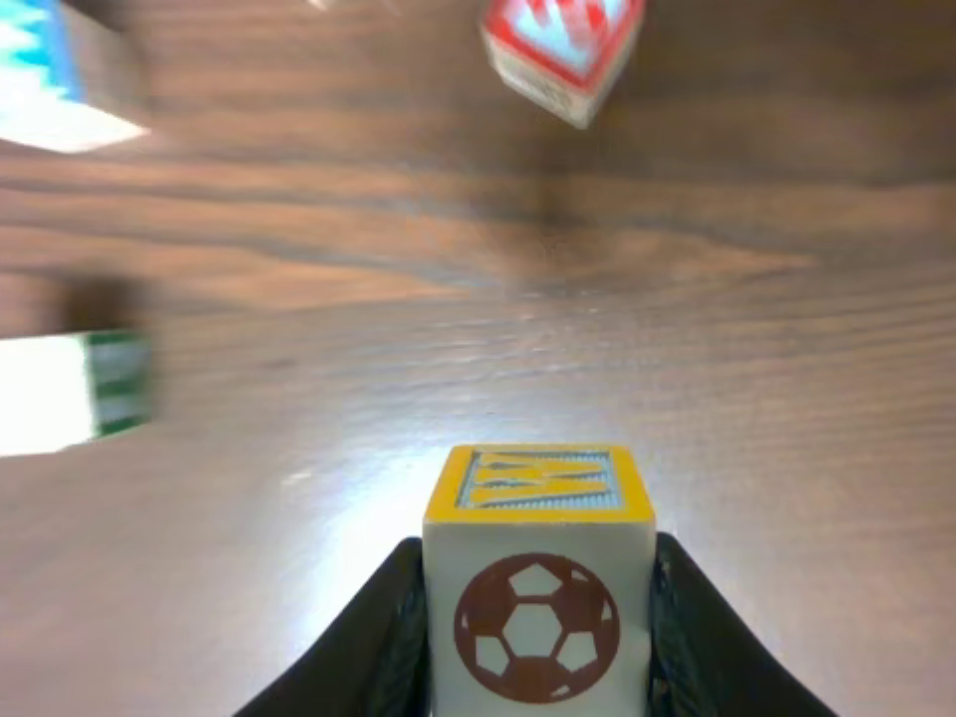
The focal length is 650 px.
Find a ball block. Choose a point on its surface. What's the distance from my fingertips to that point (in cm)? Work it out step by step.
Where the fingertips would meet: pixel (526, 593), depth ~ 9.5 cm
Ball block: pixel (40, 395), depth ~ 17.1 cm
Forward = object depth - fingertip depth = 17.1 - 9.5 = 7.6 cm
Right of the fingertips ~ -13.0 cm
Down from the fingertips ~ -2.4 cm
Straight-line distance = sqrt(forward**2 + right**2 + down**2) = sqrt(7.6**2 + (-13.0)**2 + (-2.4)**2) = 15.2 cm
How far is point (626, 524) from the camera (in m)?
0.081
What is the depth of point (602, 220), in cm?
19.0
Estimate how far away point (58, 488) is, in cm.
20.7
